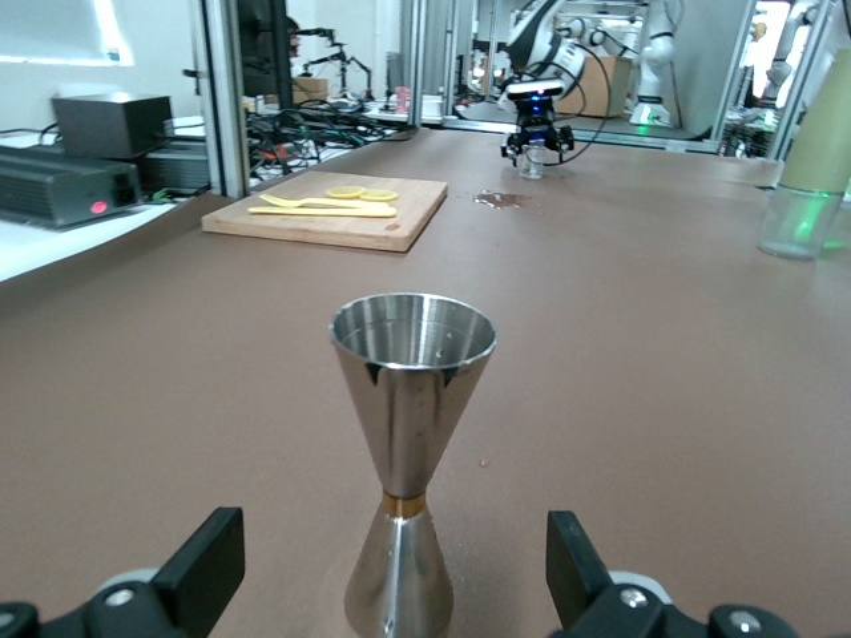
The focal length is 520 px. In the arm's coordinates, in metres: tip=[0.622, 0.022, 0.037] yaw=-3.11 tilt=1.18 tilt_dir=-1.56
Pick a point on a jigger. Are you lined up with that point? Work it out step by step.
Jigger: at (412, 351)
Where the gripper would land if it went straight down: (397, 519)
Error right in the picture: about 0.003 m
Error up in the picture: about 0.022 m
Picture right, in the arm's axes = (cos(yaw), sin(yaw)) = (cos(-3.11), sin(-3.11)) = (-1.000, -0.032)
Picture up, in the arm's axes = (-sin(yaw), cos(yaw)) = (0.032, -1.000)
Move = error right * picture right + error up * picture up = 0.003 * (-1.000, -0.032) + 0.022 * (0.032, -1.000) = (-0.002, -0.022) m
Goal = tip + move = (0.622, 0.022) + (-0.002, -0.022) = (0.620, 0.000) m
Distance to move = sqrt((-0.002)^2 + (-0.022)^2) = 0.022 m
Lined up (within 0.02 m)? 0.022 >= 0.02, so no
